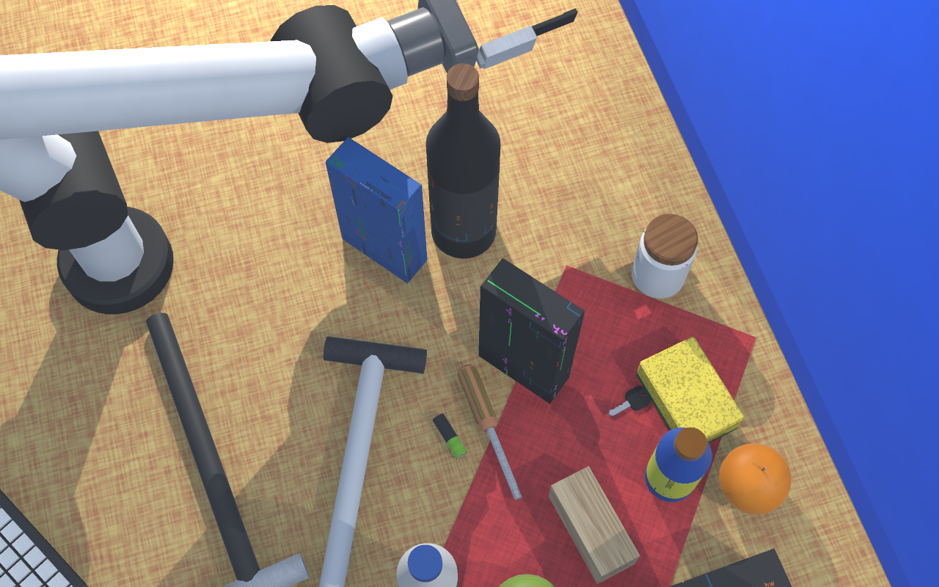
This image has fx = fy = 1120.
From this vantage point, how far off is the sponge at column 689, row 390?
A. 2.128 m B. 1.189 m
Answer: B
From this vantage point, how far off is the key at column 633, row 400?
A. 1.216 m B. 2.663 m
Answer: A
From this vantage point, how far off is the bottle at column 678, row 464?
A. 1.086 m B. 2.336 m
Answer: A
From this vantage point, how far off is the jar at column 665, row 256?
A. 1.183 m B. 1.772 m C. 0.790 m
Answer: A
